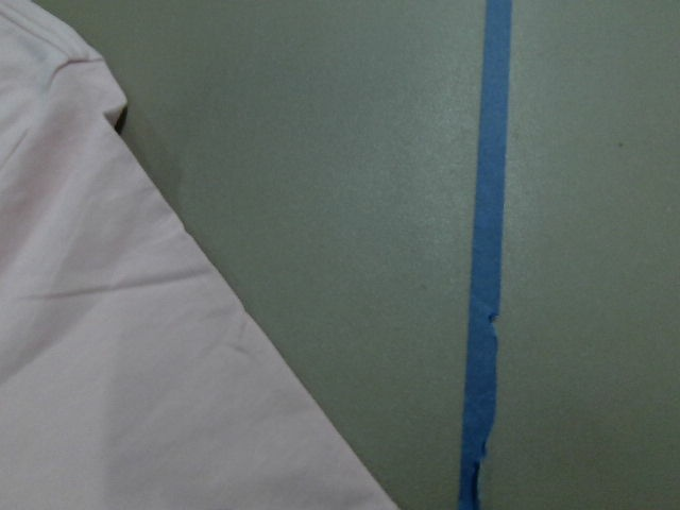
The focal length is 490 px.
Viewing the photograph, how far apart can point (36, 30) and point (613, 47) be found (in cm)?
23.1

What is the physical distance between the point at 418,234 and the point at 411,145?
3.5cm

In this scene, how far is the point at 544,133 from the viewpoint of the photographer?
18.1 centimetres

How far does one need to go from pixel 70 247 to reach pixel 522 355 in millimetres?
161

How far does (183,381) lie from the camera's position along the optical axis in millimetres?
162

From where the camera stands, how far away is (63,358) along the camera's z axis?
0.17 m

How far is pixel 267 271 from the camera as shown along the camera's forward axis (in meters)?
0.17

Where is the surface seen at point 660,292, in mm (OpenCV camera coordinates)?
(107, 13, 164)

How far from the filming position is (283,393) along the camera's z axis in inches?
6.30

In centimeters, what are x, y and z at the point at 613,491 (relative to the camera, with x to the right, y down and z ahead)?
(8.2, 7.2, 14.8)

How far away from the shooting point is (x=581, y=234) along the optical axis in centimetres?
17.0

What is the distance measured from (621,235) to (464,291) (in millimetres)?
58

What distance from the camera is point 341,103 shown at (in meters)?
0.19

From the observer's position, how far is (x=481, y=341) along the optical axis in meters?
0.16

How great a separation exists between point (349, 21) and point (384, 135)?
5.3 cm

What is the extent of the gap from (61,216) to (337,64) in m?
0.12

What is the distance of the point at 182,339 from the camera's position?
6.53 inches

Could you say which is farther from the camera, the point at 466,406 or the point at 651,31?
the point at 651,31

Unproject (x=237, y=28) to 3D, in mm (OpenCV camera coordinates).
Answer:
(-42, -92, 200)

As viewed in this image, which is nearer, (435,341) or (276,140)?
(435,341)

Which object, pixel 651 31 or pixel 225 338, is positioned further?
pixel 651 31
